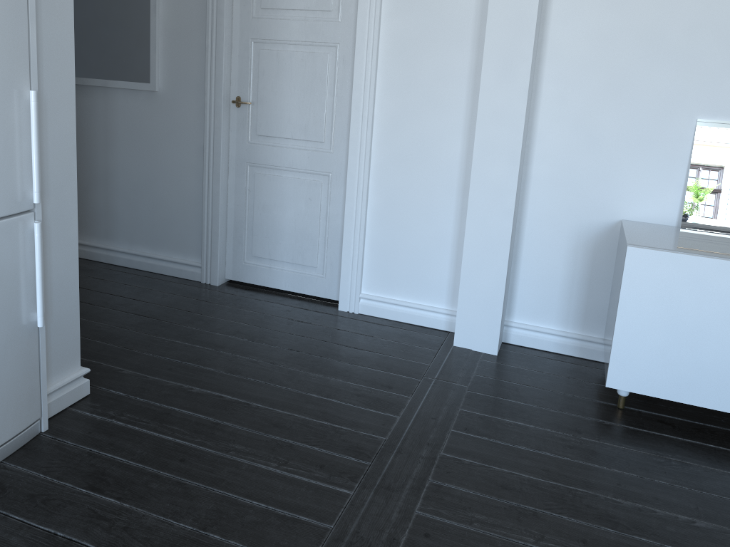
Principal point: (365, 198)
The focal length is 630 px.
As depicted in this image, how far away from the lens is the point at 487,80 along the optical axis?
9.66 ft

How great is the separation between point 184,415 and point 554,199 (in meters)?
1.97

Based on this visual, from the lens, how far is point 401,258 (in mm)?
3446

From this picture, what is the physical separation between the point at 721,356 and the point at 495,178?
46.6 inches

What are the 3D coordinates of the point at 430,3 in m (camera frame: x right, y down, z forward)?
(0.33, -0.99, 3.17)

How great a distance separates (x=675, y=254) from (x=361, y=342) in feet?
4.98

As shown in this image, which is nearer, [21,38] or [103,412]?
[21,38]

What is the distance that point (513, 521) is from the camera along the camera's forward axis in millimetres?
1955

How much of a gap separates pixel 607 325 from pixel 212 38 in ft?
8.55

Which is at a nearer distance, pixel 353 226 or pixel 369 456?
pixel 369 456

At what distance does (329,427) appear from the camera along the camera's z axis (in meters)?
2.40

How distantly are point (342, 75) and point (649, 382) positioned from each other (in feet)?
6.94

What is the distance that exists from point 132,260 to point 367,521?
8.81 feet

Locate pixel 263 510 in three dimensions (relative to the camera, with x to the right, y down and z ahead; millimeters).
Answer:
(-312, 956, 1925)

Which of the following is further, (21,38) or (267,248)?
(267,248)

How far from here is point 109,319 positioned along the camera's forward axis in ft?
10.7

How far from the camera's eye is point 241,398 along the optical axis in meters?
2.56

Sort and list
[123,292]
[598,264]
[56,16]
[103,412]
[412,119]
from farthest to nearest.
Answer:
[123,292] > [412,119] > [598,264] > [103,412] > [56,16]

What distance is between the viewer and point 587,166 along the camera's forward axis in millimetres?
3042

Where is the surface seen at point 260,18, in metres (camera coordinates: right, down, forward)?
(-0.59, -1.03, 3.56)

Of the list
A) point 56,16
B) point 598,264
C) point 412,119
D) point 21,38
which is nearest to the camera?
point 21,38

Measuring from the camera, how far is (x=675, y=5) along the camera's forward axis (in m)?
2.81

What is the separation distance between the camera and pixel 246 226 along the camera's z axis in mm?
3810
